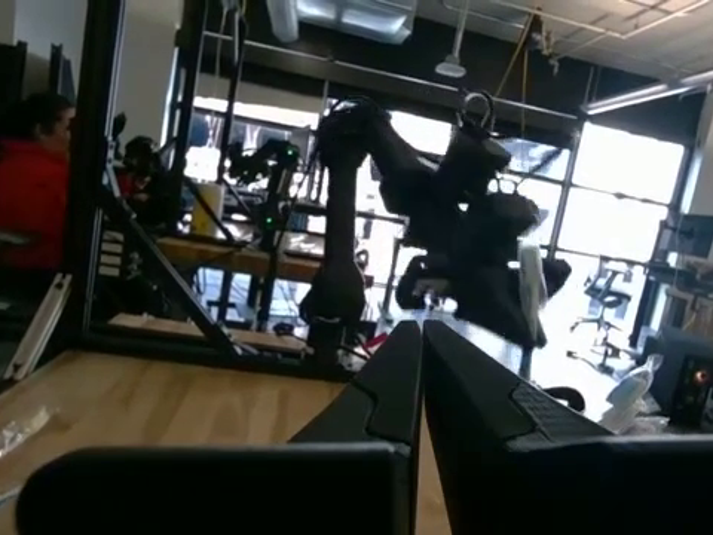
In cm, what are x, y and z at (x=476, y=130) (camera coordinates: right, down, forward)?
(12.1, -13.9, 47.9)

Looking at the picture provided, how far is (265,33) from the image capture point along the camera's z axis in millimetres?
4262

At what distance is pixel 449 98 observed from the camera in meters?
4.45

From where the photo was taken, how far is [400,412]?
65 millimetres

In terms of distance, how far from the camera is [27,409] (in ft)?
1.72

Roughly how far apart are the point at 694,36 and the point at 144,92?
14.054 feet

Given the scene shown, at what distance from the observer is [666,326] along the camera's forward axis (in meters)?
3.43

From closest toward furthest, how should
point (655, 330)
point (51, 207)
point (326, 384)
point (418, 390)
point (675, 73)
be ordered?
point (418, 390)
point (326, 384)
point (51, 207)
point (655, 330)
point (675, 73)

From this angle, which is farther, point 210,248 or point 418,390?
point 210,248

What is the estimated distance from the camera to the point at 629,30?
3.83 metres

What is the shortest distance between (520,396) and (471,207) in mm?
430

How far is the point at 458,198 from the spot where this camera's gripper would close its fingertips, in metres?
0.41

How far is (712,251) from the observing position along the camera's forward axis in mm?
3569

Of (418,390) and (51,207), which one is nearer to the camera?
(418,390)

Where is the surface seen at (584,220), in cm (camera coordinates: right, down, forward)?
(226.5, -46.4, 463.8)

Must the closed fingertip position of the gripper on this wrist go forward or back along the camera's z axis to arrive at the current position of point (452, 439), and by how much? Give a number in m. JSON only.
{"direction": "back", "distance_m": 0.032}

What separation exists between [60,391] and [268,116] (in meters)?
4.04

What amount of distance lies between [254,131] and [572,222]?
3149mm

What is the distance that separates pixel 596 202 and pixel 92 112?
4.83 metres

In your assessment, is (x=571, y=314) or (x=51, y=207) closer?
(x=51, y=207)

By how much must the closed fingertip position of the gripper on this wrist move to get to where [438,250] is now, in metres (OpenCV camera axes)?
(0.063, -0.034, 0.350)

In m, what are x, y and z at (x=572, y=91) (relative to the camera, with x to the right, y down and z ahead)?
(2.097, -1.706, 4.514)

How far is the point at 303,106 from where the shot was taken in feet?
14.36

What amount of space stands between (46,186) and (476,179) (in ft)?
6.14

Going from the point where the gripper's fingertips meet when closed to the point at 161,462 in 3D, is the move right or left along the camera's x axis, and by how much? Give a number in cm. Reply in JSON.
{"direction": "left", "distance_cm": 3.1}

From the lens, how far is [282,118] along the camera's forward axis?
4.32 m

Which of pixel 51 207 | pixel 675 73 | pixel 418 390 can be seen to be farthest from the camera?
pixel 675 73
